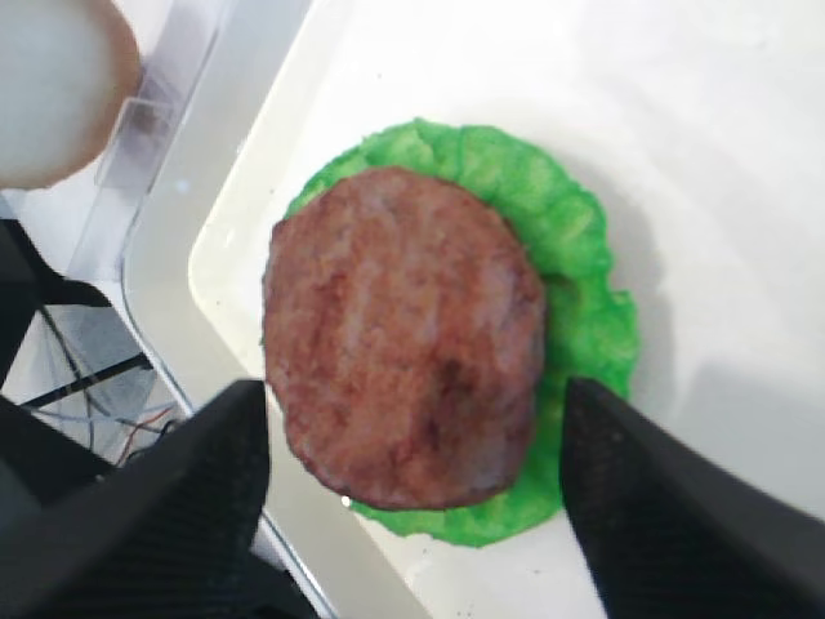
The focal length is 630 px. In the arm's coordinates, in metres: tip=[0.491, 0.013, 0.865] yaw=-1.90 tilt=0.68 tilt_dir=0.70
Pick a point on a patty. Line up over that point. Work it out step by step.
Patty: at (405, 312)
Spot straight below the gripper: (467, 399)
Error right in the picture ≈ -0.014 m
Error up in the picture ≈ 0.019 m
Picture right, in the arm's axes = (cos(yaw), sin(yaw)) = (cos(-1.90), sin(-1.90)) = (-0.323, -0.946)
Picture up, in the arm's axes = (-sin(yaw), cos(yaw)) = (0.946, -0.323)
Move = error right × picture right + error up × picture up = -0.014 × (-0.323, -0.946) + 0.019 × (0.946, -0.323) = (0.022, 0.007) m
New position = tip + move = (0.491, 0.013) + (0.022, 0.007) = (0.513, 0.020) m
Length of the move = √(0.022² + 0.007²) = 0.023 m
Lined up already (within 0.02 m)? 0.023 ≥ 0.02, so no
